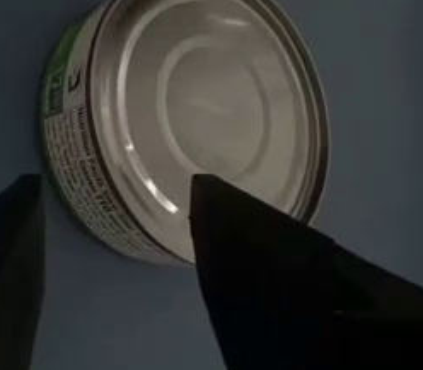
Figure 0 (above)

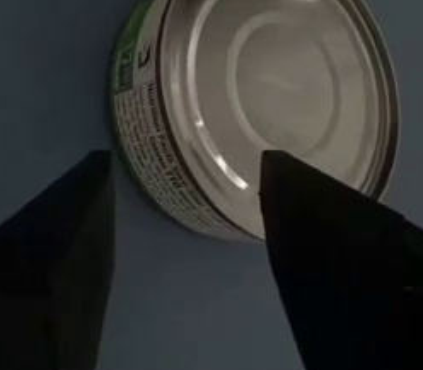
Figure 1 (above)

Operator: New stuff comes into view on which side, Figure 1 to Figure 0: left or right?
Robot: right
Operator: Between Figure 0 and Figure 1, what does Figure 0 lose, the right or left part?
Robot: left
